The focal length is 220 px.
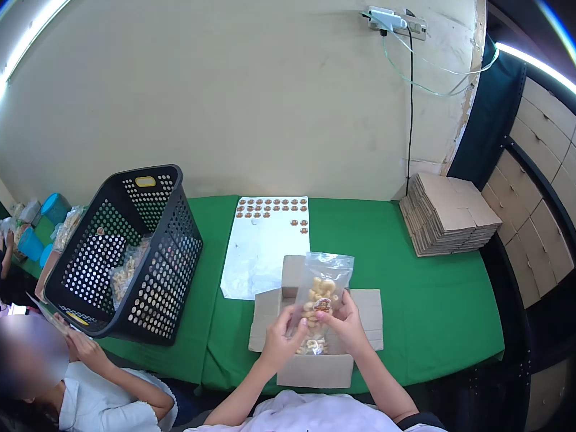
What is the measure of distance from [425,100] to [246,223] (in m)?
0.870

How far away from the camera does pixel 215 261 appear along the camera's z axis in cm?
79.3

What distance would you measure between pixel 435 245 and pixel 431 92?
1.910 ft

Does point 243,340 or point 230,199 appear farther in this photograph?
point 230,199

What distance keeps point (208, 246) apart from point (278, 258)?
0.285m

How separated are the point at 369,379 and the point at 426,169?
2.862ft

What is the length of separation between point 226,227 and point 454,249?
1.030m

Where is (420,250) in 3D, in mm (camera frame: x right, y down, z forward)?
(560, 141, 799)

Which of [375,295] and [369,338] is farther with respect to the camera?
[375,295]

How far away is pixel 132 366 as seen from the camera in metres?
0.473

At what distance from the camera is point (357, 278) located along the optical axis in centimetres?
75.6

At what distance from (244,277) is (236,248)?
0.135 meters

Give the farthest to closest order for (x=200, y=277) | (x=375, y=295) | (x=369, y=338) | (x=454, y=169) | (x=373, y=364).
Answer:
1. (x=454, y=169)
2. (x=200, y=277)
3. (x=375, y=295)
4. (x=369, y=338)
5. (x=373, y=364)

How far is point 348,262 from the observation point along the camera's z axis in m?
0.377

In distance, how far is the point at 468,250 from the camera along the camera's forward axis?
802 mm

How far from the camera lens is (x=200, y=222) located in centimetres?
92.9

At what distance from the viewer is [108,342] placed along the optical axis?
41.8cm

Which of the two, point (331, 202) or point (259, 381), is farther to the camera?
point (331, 202)

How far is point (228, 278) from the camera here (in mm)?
752

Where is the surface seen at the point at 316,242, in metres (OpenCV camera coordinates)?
(0.110, 0.103, 0.855)

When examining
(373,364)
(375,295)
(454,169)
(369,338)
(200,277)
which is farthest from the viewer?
(454,169)

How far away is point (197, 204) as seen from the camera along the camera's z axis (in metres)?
1.017

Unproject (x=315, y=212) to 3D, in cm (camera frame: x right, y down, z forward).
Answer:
(11.8, -1.4, 96.3)
